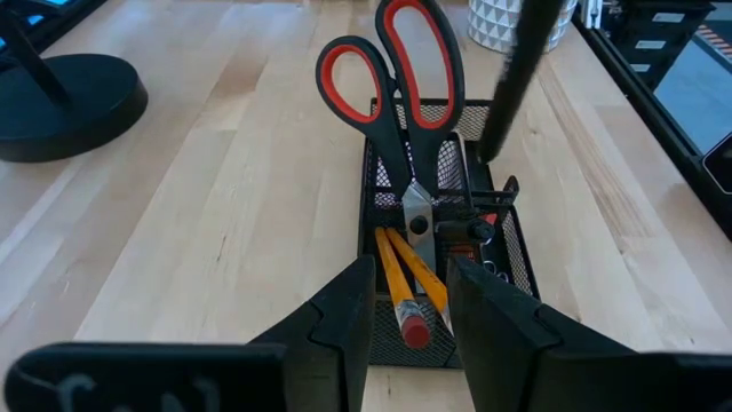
Input: Could you estimate how far the surface at (102, 56) is from the camera?
Output: The depth of the surface at (102, 56) is 41 cm.
Input: Range to the surface at (602, 226)?
Output: The depth of the surface at (602, 226) is 30 cm.
Input: The surface at (81, 326) and the surface at (426, 79): how much farther off is the second one?
Output: From the camera, the surface at (426, 79) is more distant than the surface at (81, 326) by 20 cm.
Input: Depth of the surface at (214, 275) from the viewer?
Output: By my estimate, the surface at (214, 275) is 26 cm from the camera.
Input: Depth to the surface at (46, 26), please.
Output: In camera coordinates, the surface at (46, 26) has a depth of 48 cm.
Input: camera to the surface at (251, 203) distance pls
Output: The range from the camera to the surface at (251, 203) is 31 cm.
